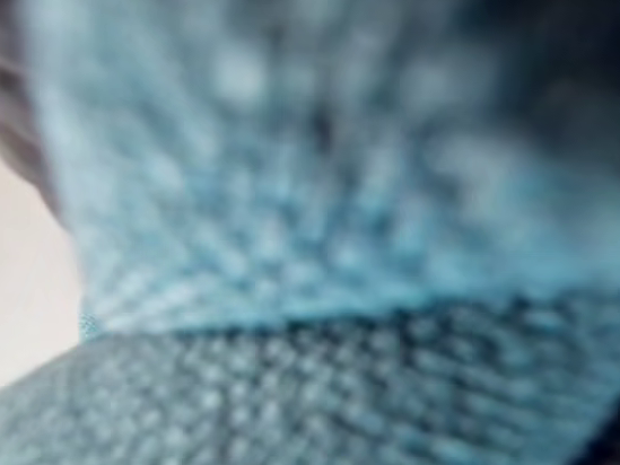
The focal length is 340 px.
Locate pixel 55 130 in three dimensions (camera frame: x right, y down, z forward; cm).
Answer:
(-5.7, -2.3, 7.8)

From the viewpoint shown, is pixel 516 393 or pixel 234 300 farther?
pixel 234 300

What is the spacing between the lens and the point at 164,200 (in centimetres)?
6.9

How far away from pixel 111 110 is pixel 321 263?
52mm

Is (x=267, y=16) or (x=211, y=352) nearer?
(x=267, y=16)

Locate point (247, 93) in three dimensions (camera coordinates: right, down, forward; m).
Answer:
(-0.011, -0.024, 0.059)

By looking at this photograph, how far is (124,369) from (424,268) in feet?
0.225

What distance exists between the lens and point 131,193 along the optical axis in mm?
74

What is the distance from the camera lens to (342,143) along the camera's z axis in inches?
2.38

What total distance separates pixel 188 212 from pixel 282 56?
1.32 inches

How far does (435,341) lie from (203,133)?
58mm

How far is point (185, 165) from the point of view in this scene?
0.067 m

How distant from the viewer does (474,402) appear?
0.057m

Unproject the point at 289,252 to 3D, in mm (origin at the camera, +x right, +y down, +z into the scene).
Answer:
(-4, 4, 71)

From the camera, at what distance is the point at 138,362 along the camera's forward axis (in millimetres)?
78

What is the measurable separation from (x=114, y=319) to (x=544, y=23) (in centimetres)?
10.6

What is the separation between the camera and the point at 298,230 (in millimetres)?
69

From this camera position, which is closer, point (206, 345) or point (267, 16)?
point (267, 16)

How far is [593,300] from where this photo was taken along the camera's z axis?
6.0 cm

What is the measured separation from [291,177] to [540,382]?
0.056 metres

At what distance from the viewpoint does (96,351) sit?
0.082m
